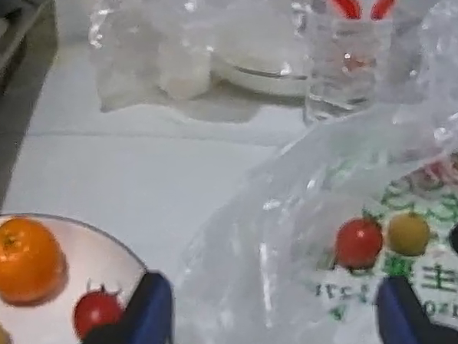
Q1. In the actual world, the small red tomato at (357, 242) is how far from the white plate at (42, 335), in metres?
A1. Approximately 0.175 m

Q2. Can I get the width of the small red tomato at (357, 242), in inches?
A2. Approximately 1.1 in

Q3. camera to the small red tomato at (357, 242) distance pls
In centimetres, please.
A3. Approximately 25.7 cm

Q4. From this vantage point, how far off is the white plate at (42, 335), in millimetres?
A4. Approximately 202 mm

